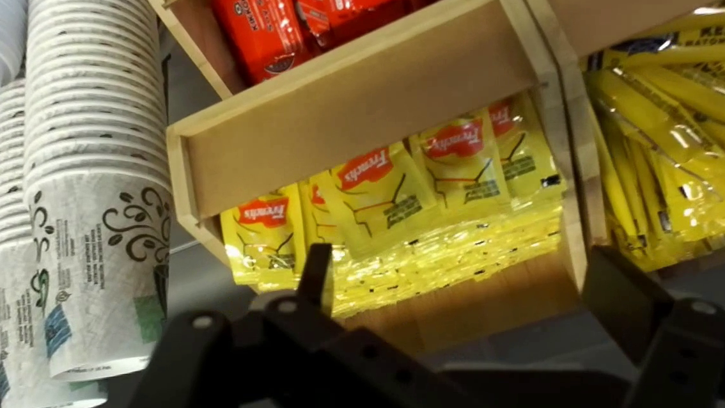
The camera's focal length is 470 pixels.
Prompt: Compute the depth of the spot at pixel column 187, row 243 in camera coordinates. Reply in plain English.
Response: Looks like 48.3 centimetres.

Prompt: Out of the spot at pixel column 214, row 325 and the spot at pixel column 519, row 83, which is closer in? Reply in plain English.
Response: The spot at pixel column 214, row 325 is closest.

Prompt: Is the spot at pixel column 101, row 373 less than 12 centimetres away from where the picture was taken? Return a boolean.
Response: False

Prompt: How far does the camera sit from the spot at pixel column 692, row 68? Reply in plain English.
Response: Roughly 20.3 centimetres from the viewpoint.

Prompt: What's the distance to the spot at pixel column 414, row 141 from the camera position? Reply in plain English.
Response: Maybe 20.4 centimetres.

Prompt: How far is the spot at pixel column 101, row 373 from the spot at pixel column 444, row 220? Reply in plain English.
Response: It comes to 22.9 centimetres.

Prompt: What's the range from the camera to the spot at pixel column 444, row 220? Reply in plain English.
Response: 20.1 centimetres.

